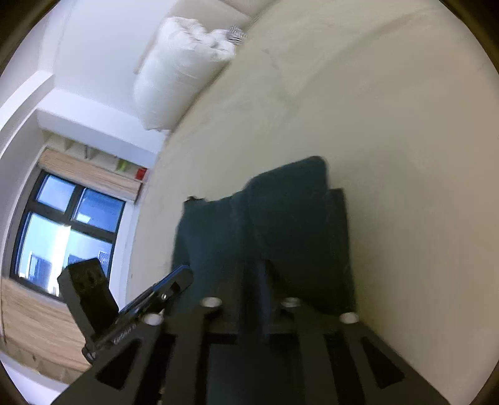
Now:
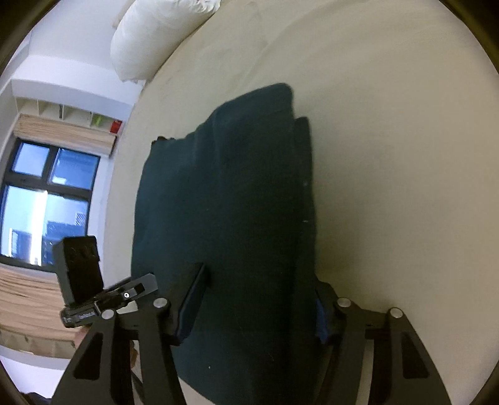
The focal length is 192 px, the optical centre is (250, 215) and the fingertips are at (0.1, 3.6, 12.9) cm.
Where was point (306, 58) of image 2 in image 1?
[330, 114]
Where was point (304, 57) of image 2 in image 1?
[329, 113]
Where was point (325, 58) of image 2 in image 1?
[349, 113]
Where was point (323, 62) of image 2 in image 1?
[348, 117]
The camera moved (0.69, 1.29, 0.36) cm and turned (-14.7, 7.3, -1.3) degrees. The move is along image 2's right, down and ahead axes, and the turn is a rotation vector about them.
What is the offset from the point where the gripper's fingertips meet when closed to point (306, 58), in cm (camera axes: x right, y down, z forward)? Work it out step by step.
Same point in image 1: (330, 114)
Lens distortion: too large to triangulate
Estimated depth ≈ 15.5 cm
Right of the camera ≈ 6.3 cm
Down from the camera ≈ -17.7 cm
Offset = (right, down, depth) - fingertips = (6.3, -17.7, 15.5) - (0.1, 3.6, 12.9) = (6.2, -21.3, 2.6) cm
Between the fingers? no
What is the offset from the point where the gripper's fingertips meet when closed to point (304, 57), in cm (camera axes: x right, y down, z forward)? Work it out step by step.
Same point in image 1: (329, 113)
Lens distortion: too large to triangulate
Estimated depth ≈ 15.6 cm
Right of the camera ≈ 6.2 cm
Down from the camera ≈ -18.0 cm
Offset = (right, down, depth) - fingertips = (6.2, -18.0, 15.6) - (0.1, 3.6, 12.9) = (6.1, -21.6, 2.7) cm
Between the fingers? no
